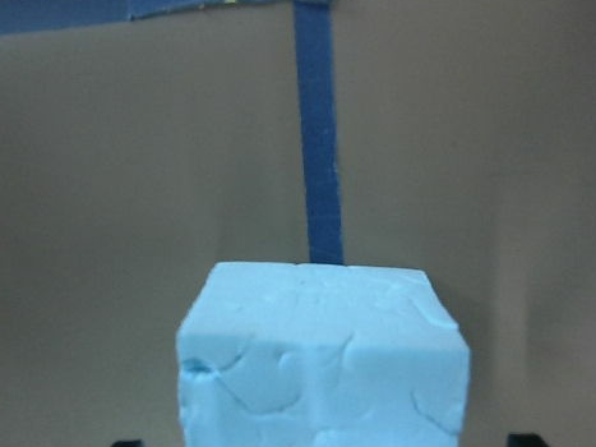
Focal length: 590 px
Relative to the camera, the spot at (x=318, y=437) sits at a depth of twelve centimetres.
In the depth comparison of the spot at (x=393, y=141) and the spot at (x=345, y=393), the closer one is the spot at (x=345, y=393).
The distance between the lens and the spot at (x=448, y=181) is seventeen centimetres.
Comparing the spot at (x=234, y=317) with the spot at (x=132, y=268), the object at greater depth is the spot at (x=132, y=268).
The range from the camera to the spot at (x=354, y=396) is twelve centimetres.
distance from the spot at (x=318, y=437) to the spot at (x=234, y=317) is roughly three centimetres
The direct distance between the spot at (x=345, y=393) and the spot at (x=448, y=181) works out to eight centimetres.
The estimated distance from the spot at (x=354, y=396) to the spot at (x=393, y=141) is eight centimetres.
